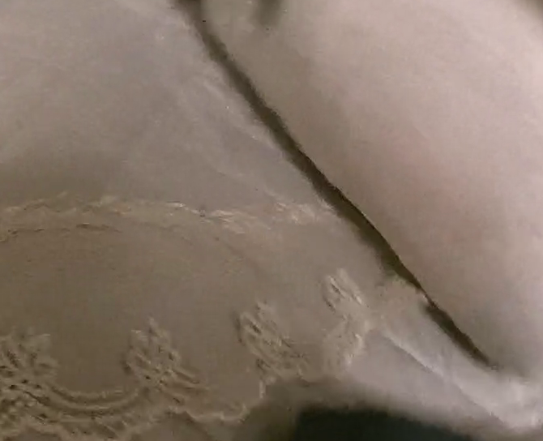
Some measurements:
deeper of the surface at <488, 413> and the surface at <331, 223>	surface at <331, 223>
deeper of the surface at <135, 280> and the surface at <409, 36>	surface at <135, 280>
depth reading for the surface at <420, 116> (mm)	226
